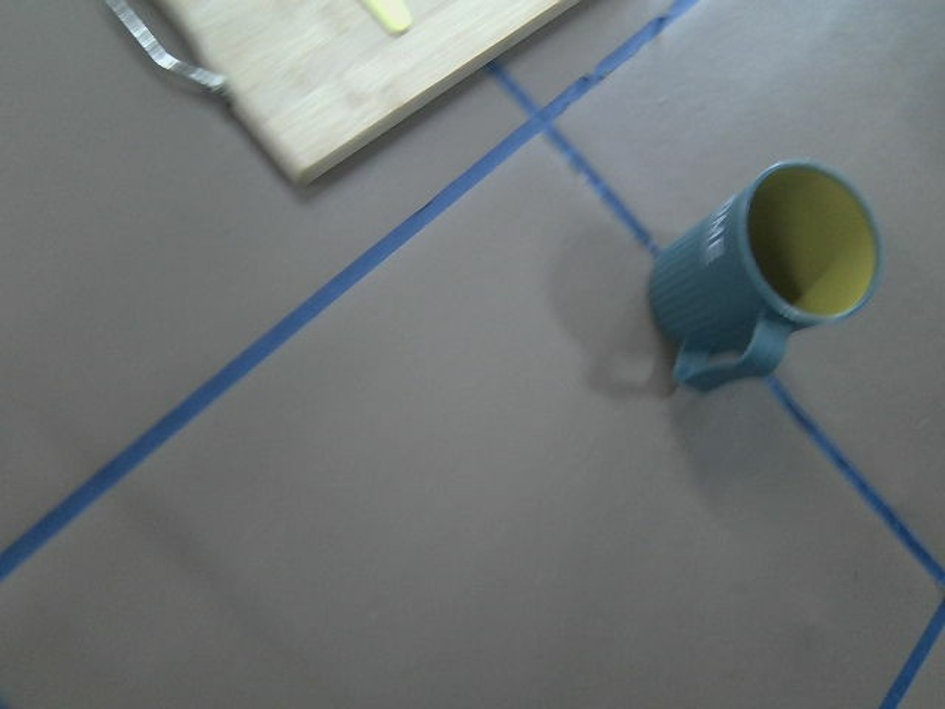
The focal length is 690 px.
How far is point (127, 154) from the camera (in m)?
0.355
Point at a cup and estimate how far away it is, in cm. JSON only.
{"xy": [786, 259], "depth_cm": 39.9}
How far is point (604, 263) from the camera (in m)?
0.414
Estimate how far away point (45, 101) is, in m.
0.350
